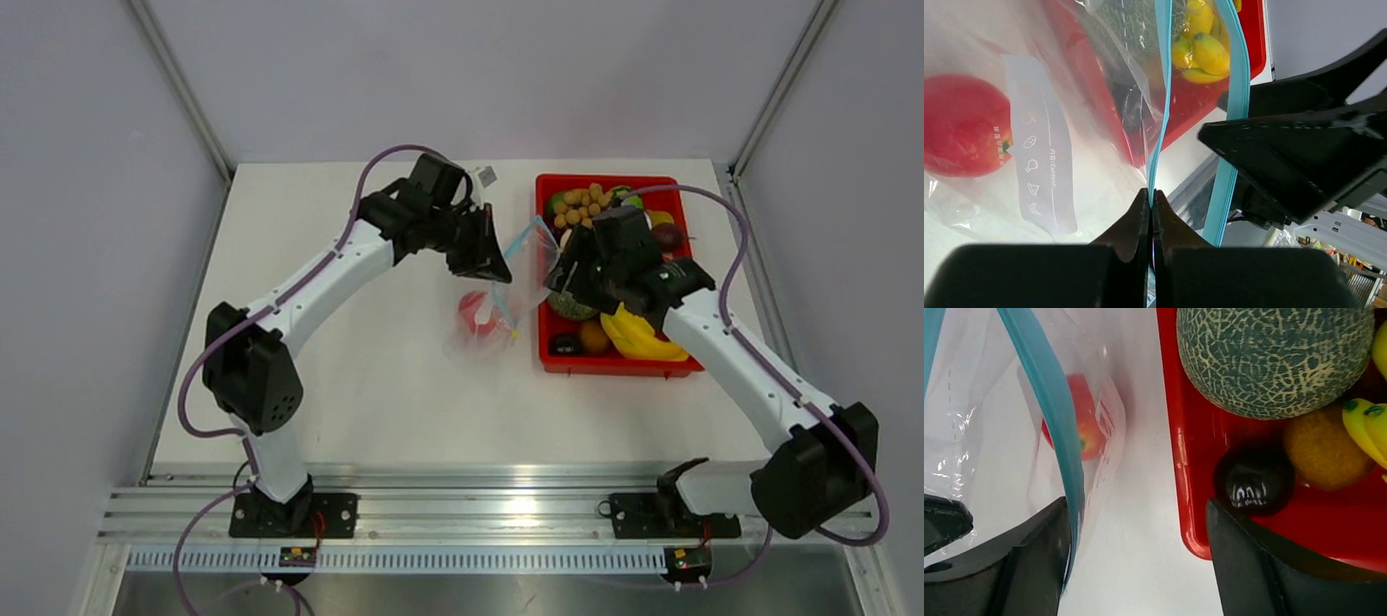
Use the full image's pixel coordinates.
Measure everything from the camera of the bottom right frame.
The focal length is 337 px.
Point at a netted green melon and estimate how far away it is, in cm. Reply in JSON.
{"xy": [1276, 329], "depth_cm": 16.0}
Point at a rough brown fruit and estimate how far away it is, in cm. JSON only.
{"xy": [1323, 449], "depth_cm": 22.6}
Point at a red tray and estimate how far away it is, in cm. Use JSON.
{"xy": [1171, 423], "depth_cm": 24.5}
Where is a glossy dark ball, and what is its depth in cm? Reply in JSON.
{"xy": [1254, 481], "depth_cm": 24.7}
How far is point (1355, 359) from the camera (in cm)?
17.0
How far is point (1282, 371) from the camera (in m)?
0.17
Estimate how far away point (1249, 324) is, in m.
0.16
